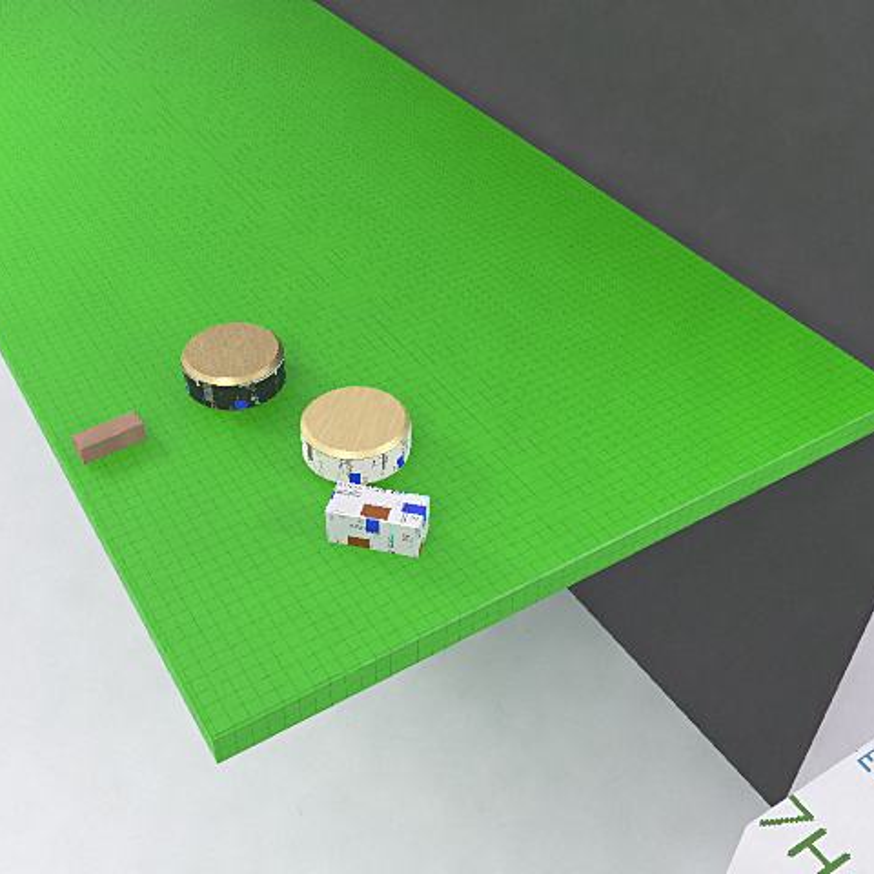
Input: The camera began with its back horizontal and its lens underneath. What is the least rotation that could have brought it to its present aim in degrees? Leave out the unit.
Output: 48
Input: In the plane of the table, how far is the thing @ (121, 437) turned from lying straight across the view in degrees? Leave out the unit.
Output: 37
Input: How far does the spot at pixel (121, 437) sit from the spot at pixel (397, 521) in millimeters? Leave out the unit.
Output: 245
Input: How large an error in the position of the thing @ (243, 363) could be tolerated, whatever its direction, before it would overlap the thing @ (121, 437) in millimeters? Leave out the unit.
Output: 51
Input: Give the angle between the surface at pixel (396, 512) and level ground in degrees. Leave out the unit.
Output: 1
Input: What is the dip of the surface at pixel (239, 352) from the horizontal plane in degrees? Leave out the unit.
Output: 0
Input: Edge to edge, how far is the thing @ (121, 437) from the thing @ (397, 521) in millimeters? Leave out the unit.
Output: 177
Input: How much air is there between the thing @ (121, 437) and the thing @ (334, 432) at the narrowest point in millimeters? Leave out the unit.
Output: 126
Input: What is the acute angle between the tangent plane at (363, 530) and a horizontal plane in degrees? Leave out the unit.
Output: 90
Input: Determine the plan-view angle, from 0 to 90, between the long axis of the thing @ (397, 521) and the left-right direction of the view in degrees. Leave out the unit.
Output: 13
